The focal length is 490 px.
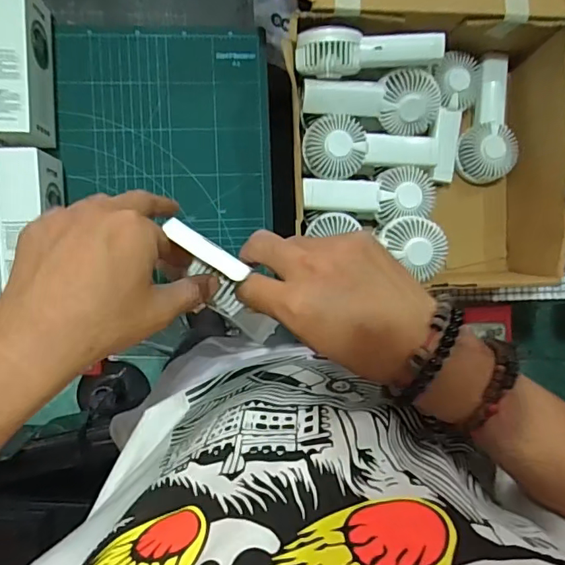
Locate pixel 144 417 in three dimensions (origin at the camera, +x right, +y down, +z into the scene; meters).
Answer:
(-0.110, 0.108, 0.389)

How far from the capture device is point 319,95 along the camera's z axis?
1.594 feet

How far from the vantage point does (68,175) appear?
1.738ft

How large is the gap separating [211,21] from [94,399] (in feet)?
3.378

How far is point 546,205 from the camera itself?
52.0 cm

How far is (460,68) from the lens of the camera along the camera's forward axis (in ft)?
1.738

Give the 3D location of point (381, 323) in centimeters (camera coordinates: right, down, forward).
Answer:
(5.7, 2.4, 28.2)

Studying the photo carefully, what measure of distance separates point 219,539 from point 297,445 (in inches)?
2.90

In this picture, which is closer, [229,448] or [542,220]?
[229,448]

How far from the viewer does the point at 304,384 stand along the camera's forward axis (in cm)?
33.9

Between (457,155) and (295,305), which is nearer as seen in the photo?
(295,305)

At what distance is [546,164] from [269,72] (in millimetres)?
316

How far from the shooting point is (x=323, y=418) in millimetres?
294

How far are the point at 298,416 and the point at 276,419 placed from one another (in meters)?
0.013

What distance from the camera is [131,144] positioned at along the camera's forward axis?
21.02 inches

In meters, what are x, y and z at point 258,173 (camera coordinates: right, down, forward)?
(-0.027, -0.123, 0.550)

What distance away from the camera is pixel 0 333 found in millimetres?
242

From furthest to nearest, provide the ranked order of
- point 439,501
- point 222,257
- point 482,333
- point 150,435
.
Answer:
point 482,333 → point 150,435 → point 222,257 → point 439,501

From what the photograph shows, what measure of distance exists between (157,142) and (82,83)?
9.7cm

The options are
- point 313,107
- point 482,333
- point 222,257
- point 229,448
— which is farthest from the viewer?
point 482,333

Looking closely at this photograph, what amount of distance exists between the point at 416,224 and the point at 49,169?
1.216 feet

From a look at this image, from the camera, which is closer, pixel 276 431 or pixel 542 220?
pixel 276 431

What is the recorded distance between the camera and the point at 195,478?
0.252 meters
